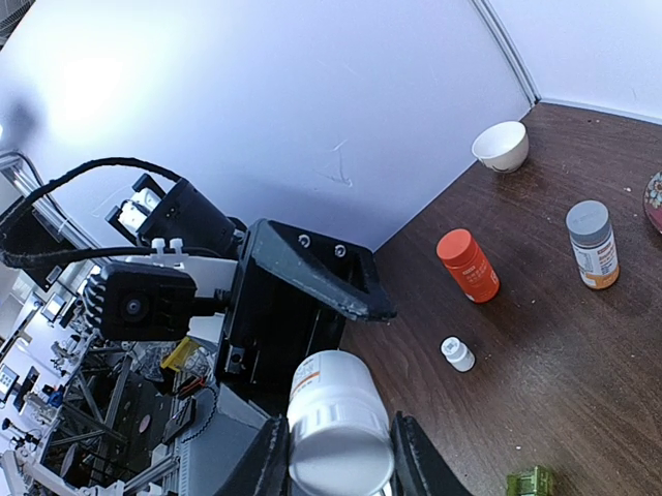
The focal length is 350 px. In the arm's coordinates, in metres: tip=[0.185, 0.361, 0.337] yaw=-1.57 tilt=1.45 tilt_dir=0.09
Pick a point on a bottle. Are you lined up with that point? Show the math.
Bottle: at (460, 253)
Going straight down, the gripper lands at: (341, 432)
Offset right in the image ≈ 0.036 m
Offset up in the image ≈ 0.302 m
Image right, in the arm's axes = (cos(yaw), sin(yaw)) = (cos(-1.57), sin(-1.57)) = (0.001, -1.000)
Image up, in the arm's axes = (-sin(yaw), cos(yaw)) = (1.000, 0.001)
Move = offset right · image right + offset up · image up = 0.036 · (0.001, -1.000) + 0.302 · (1.000, 0.001) = (0.302, -0.036) m
Goal = tip + move = (0.185, 0.361) + (0.302, -0.036) = (0.487, 0.325) m
Length of the move = √(0.302² + (-0.036)²) = 0.304 m
Lined up (within 0.02 m)? 0.304 ≥ 0.02, so no
